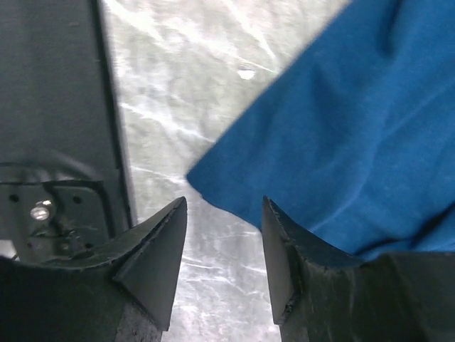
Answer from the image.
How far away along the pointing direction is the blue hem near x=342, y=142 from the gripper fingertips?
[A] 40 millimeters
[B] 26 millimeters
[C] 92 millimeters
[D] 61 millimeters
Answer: [A] 40 millimeters
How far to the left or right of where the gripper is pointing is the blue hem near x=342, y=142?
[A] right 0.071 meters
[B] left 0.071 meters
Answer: [A] right 0.071 meters
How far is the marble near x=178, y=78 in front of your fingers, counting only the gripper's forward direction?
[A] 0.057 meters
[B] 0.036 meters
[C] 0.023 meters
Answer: [A] 0.057 meters
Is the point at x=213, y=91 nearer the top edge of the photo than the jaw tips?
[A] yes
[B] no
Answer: [A] yes
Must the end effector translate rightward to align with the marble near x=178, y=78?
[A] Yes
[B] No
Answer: [B] No
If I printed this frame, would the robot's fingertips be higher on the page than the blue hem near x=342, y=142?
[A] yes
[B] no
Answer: [B] no
